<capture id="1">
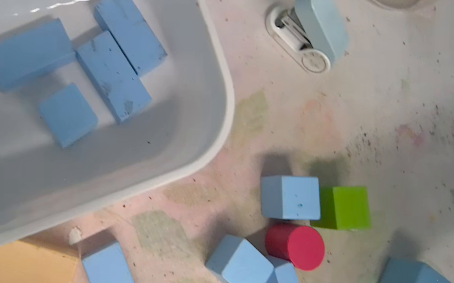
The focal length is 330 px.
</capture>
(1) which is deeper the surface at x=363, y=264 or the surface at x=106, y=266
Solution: The surface at x=363, y=264.
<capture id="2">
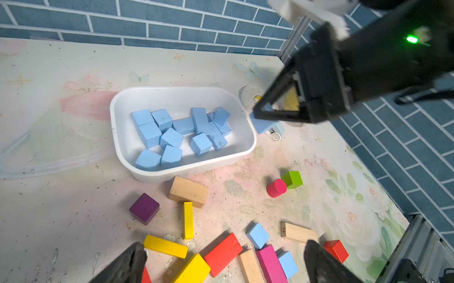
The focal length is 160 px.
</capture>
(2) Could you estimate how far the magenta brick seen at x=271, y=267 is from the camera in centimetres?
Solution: 25.8 centimeters.
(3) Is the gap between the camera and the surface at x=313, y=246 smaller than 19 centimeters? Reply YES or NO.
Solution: YES.
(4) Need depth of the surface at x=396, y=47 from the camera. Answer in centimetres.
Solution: 10.2 centimeters.
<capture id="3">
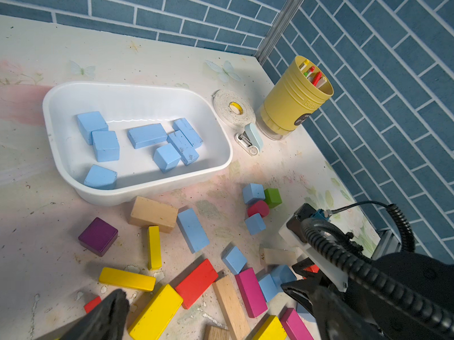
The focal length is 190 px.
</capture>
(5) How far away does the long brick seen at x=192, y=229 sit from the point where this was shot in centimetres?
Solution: 28.4 centimeters.
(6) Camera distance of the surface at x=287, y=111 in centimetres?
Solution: 46.4 centimeters.
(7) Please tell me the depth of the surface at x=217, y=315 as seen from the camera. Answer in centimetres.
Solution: 25.6 centimeters.
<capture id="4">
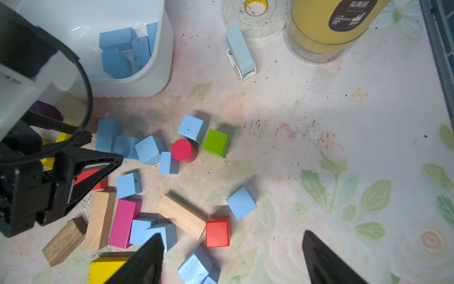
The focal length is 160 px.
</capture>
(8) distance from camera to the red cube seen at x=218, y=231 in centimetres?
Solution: 20.6 centimeters.
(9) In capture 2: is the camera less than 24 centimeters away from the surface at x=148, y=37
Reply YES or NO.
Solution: NO.
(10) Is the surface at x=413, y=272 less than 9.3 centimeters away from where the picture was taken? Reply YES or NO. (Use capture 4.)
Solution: NO.
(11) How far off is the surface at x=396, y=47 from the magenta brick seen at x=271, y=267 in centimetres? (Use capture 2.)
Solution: 29.2 centimeters.
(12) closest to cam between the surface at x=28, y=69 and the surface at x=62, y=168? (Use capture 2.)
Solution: The surface at x=62, y=168.
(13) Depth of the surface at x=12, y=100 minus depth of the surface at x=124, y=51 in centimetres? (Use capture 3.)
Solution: -16.0 centimeters.
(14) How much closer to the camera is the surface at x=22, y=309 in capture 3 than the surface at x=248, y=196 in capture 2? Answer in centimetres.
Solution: 15.5 centimeters.
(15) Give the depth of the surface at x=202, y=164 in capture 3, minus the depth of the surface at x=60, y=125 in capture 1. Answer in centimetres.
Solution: 16.5 centimeters.
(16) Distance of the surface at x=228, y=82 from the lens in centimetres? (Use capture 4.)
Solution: 27.4 centimeters.
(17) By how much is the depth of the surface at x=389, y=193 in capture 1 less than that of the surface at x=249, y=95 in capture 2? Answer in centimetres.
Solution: 15.7 centimeters.
